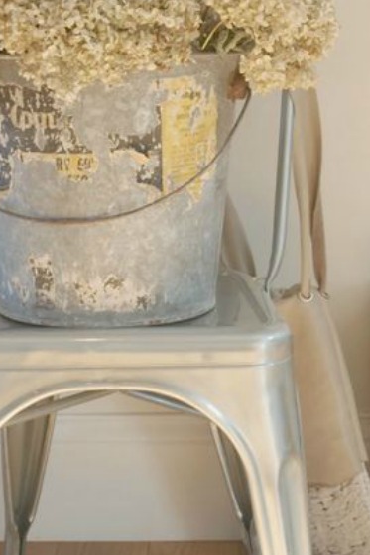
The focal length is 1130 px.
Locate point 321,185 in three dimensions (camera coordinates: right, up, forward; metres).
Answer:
(0.18, 0.12, 1.47)

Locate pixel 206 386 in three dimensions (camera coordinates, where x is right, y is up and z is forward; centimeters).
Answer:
(2, -10, 106)

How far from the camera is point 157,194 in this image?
3.48 ft

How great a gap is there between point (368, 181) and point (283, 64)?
49cm

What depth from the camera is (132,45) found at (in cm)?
95

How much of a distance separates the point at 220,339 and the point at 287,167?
0.26 m

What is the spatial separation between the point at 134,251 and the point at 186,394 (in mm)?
145

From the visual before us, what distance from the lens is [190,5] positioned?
954mm

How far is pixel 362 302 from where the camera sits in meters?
1.50

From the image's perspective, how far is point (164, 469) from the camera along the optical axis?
154 cm

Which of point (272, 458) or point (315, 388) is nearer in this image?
point (272, 458)

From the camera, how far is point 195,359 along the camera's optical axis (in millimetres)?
1052

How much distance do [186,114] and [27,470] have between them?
57 cm

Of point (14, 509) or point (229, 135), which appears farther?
point (14, 509)

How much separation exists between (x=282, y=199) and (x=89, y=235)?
10.0 inches

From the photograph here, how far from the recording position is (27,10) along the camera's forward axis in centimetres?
95

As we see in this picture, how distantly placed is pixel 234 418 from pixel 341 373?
30 centimetres

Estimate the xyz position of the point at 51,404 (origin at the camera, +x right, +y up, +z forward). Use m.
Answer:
(-0.14, -0.13, 1.17)

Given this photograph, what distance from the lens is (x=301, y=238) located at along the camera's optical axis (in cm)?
130

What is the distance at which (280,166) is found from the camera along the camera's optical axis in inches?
48.1
